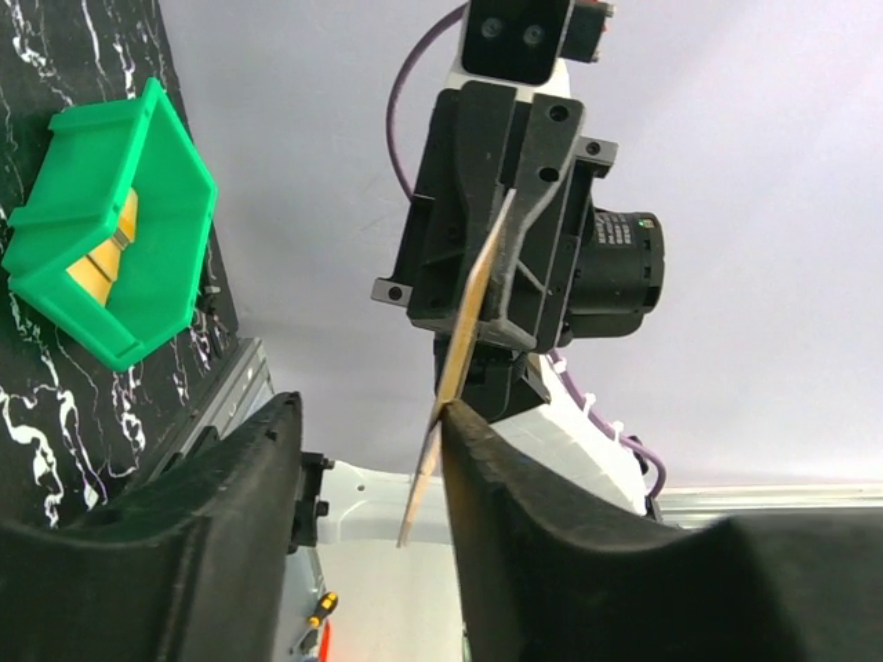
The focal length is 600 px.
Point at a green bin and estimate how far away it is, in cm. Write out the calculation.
Position in the image: (122, 145)
Endpoints: (85, 348), (134, 98)
Span in pixels = sqrt((134 - 85)**2 + (348 - 98)**2) = 255 px
Real span ~ 18.0 cm
Distance = focal length * real span / span in pixels = 600 * 18.0 / 255 = 42.4 cm
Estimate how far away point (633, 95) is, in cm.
61.5
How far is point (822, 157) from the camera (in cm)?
61.9
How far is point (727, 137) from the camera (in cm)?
62.0
